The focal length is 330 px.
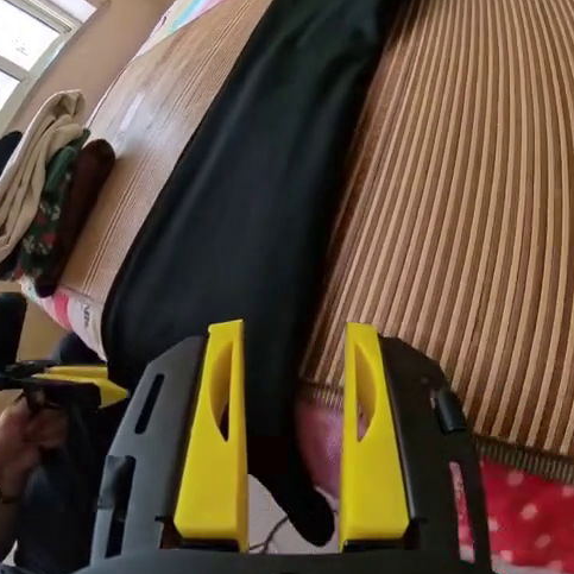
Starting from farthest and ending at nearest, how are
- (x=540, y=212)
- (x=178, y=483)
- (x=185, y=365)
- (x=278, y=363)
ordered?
1. (x=278, y=363)
2. (x=540, y=212)
3. (x=185, y=365)
4. (x=178, y=483)

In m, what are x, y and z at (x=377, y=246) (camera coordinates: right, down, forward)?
(0.054, -0.025, 0.196)

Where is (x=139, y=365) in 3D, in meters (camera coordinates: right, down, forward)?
(-0.133, 0.068, 0.278)

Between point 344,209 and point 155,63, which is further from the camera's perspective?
point 155,63

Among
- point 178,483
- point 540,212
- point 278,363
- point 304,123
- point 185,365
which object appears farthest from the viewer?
point 304,123

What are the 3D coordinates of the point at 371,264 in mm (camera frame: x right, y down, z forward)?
(49, -14, 193)

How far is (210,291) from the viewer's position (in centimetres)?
25.1

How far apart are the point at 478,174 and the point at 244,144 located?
0.217m

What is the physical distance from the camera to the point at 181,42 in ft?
2.404

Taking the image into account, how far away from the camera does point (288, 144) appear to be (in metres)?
0.275

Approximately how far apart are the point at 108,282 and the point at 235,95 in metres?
0.285

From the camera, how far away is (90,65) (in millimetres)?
1299

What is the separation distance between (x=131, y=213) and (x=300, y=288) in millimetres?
359

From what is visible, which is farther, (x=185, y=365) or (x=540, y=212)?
(x=540, y=212)

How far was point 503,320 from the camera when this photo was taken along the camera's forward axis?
13.8 cm

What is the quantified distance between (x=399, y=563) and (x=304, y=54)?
416 millimetres

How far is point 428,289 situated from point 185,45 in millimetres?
849

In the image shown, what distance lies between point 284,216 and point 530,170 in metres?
0.163

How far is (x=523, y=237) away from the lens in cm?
14.6

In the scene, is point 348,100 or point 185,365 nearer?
point 185,365

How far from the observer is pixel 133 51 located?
1408 mm

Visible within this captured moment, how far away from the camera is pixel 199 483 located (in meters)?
0.062

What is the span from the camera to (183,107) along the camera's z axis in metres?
0.498
